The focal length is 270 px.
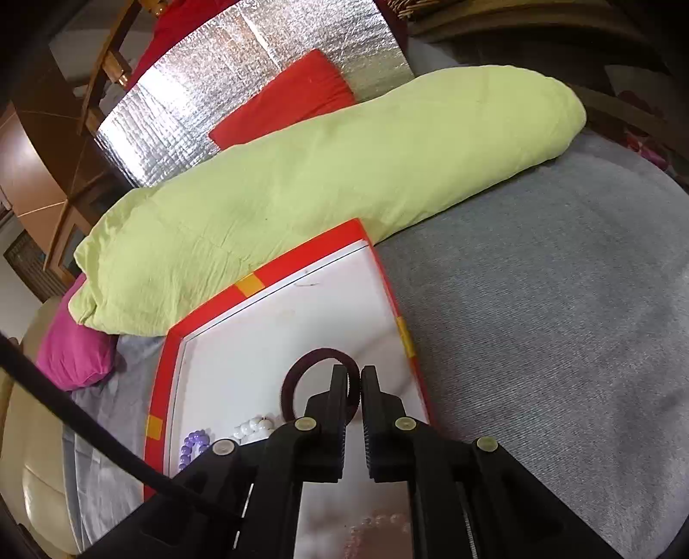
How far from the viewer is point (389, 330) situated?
16.7cm

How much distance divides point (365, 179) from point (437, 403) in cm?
17.7

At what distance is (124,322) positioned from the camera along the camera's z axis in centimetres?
28.6

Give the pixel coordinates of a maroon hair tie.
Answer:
[318, 357]

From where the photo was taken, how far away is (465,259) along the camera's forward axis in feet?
0.590

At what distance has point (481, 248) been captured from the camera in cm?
17.9

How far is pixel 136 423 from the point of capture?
26.2 cm

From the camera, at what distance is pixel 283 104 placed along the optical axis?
1.751 feet

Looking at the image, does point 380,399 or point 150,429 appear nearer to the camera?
point 380,399

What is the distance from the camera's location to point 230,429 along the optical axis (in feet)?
0.579

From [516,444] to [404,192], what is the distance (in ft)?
0.644

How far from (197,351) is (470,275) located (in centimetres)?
28.3

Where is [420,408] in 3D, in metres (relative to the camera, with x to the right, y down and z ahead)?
(0.037, 0.055, 0.128)

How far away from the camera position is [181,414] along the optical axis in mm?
218

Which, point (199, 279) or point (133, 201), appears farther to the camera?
point (133, 201)

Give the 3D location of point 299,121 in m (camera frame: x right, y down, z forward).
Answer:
(-0.124, -0.460, 0.544)

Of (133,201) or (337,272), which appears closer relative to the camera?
(337,272)

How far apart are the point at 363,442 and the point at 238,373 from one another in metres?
0.129
